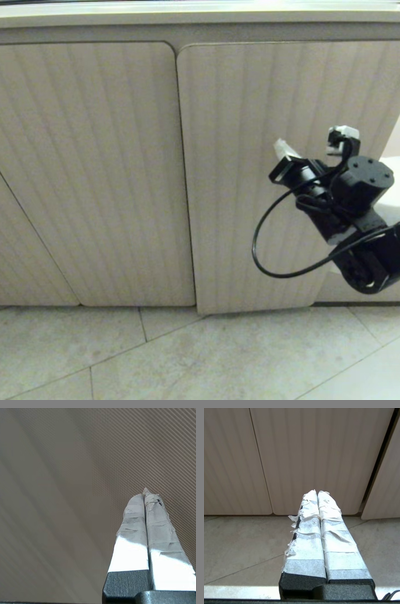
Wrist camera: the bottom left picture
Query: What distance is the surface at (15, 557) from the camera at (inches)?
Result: 17.1 inches.
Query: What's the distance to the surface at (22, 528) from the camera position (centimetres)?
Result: 34.6 centimetres.
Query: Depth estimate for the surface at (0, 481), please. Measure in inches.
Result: 11.4 inches.
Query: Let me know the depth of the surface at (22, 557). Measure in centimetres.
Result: 42.2 centimetres.
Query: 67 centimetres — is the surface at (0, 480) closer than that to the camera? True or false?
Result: True.
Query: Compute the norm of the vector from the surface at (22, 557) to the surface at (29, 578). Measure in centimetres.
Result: 8.2 centimetres.
